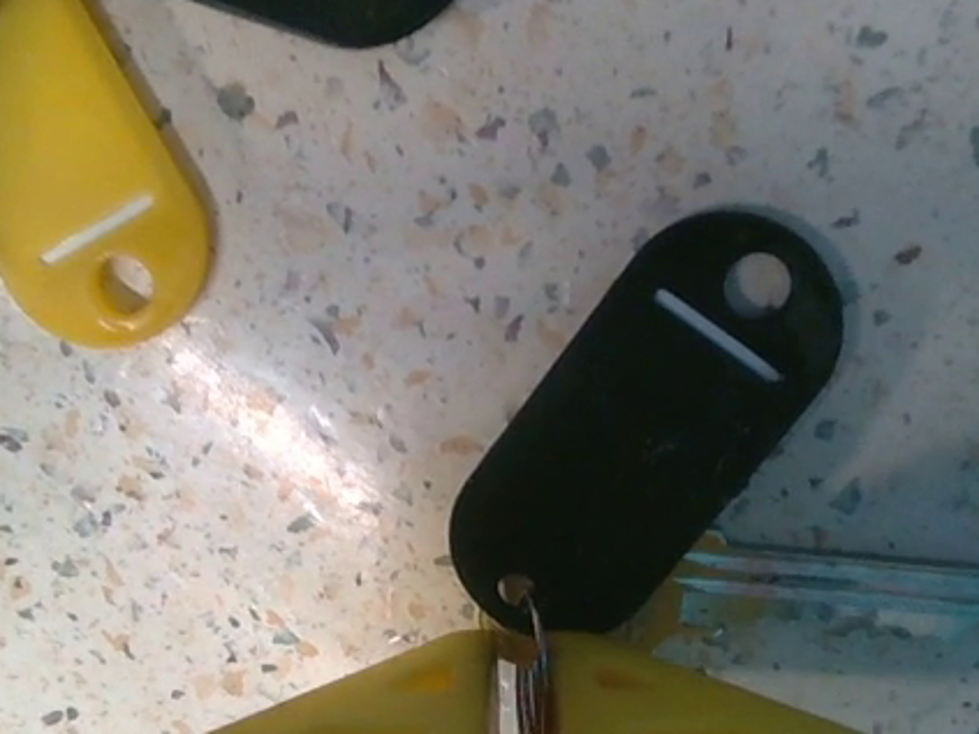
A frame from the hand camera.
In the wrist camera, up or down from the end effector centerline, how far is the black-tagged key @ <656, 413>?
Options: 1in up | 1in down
1in up

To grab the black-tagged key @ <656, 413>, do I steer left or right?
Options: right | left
right

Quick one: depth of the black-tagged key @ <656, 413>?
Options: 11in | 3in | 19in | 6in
3in

